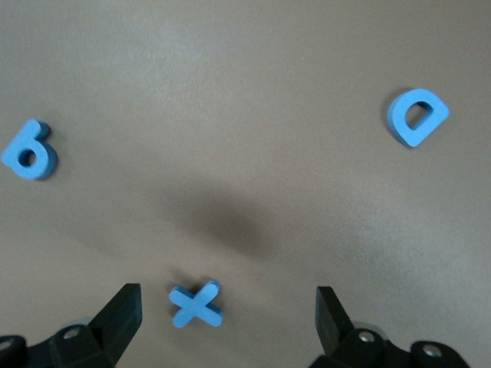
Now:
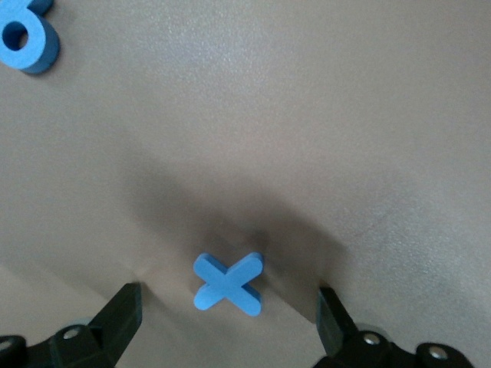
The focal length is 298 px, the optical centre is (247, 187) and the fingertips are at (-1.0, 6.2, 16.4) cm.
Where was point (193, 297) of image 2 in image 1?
[172, 320]
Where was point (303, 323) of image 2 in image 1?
[255, 326]
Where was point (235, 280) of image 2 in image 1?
[200, 302]
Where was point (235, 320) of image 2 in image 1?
[204, 331]
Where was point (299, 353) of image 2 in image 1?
[257, 350]
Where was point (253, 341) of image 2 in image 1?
[221, 345]
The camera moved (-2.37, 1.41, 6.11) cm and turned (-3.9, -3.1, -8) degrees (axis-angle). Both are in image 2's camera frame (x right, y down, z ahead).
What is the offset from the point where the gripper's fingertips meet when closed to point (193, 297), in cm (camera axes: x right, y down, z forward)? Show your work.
In image 1: (172, 320)
Lens distortion: small, but there's too little parallax to triangulate reliably
Depth ≈ 14.6 cm
Right of the camera = (x - centre x) · depth / focal length = (193 - 247) · 14.6 / 298 = -2.6 cm
Down from the camera = (y - centre y) · depth / focal length = (297 - 187) · 14.6 / 298 = 5.4 cm
Offset = (right, down, depth) - fingertips = (-2.6, 5.4, 14.6) - (-1.0, 6.2, 16.4) = (-1.6, -0.8, -1.8) cm
Between the fingers? yes
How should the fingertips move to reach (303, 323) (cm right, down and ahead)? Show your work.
In image 1: (255, 326)
Lens distortion: small
Corrected for the turn = (255, 326) rotated by (3.9, 3.1, 8) degrees = (253, 303)
Disparity in x = 253 - 303 = -50 px
Pixels from centre = 253 - 247 = 6 px
Depth = (focal length · move right - pixels from centre · move ahead) / disparity = (298 · (-2.37) - 6 · 6.11) / (-50) = (-706.26 - 36.66) / (-50) = -742.92 / (-50) = 14.9 cm
Right of the camera = (x - centre x) · depth / focal length = (303 - 247) · 14.9 / 298 = 2.8 cm
Down from the camera = (y - centre y) · depth / focal length = (323 - 187) · 14.9 / 298 = 6.8 cm
Offset = (right, down, depth) - fingertips = (2.8, 6.8, 14.9) - (-1.0, 6.2, 16.4) = (3.8, 0.6, -1.5) cm
Between the fingers? maybe
